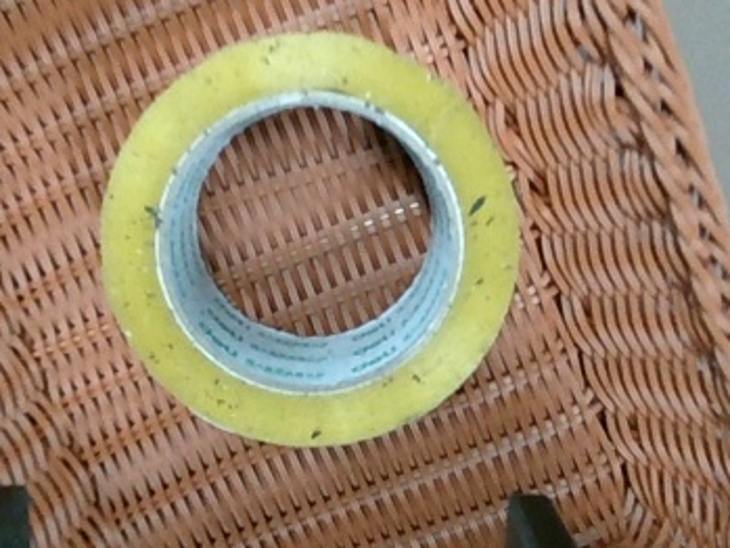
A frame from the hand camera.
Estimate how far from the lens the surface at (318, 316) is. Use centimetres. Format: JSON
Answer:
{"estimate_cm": 27.5}
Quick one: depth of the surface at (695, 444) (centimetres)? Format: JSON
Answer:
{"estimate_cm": 25.8}
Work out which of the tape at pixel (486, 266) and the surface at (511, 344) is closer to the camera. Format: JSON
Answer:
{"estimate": "tape at pixel (486, 266)"}
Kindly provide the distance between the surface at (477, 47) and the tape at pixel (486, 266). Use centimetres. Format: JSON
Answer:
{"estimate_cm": 7.7}
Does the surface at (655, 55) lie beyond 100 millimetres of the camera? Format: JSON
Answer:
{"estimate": true}
